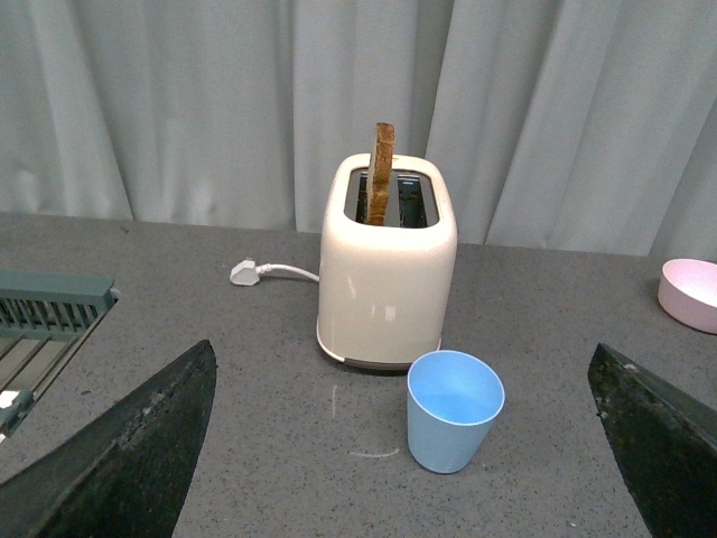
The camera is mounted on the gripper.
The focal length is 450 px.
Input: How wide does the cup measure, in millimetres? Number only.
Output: 73
